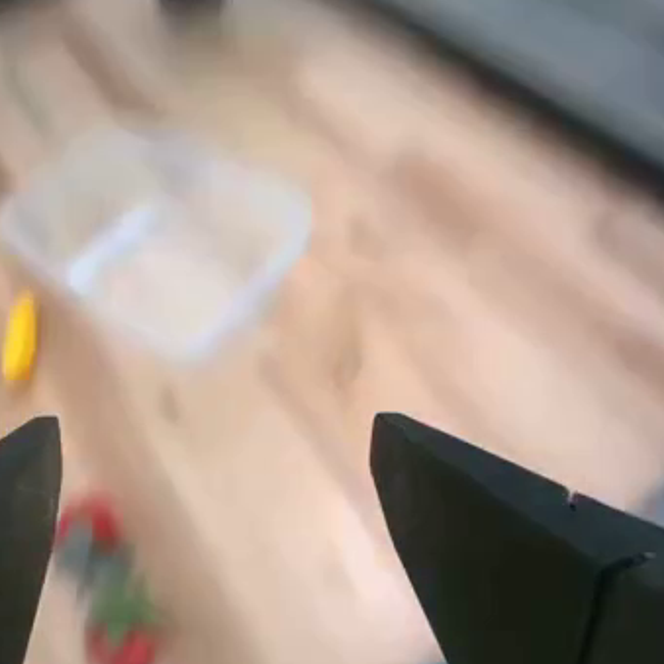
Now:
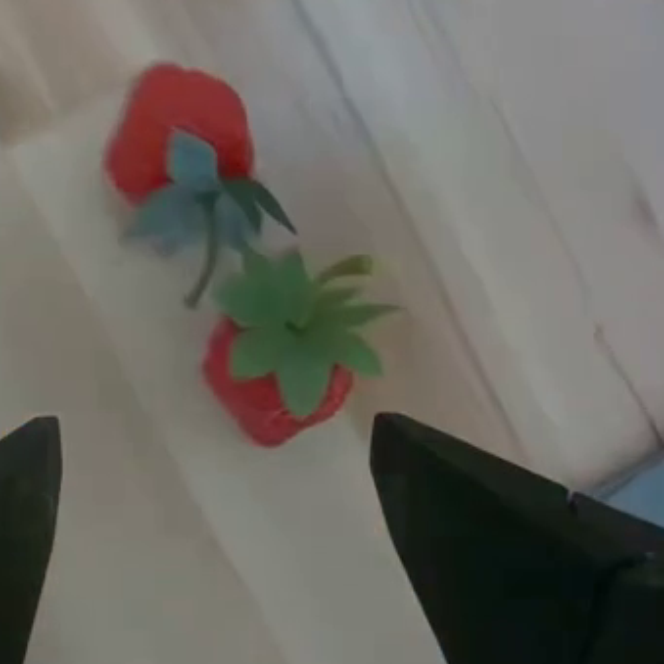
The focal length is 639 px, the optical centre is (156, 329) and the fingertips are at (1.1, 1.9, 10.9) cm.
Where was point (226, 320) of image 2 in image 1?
[99, 623]
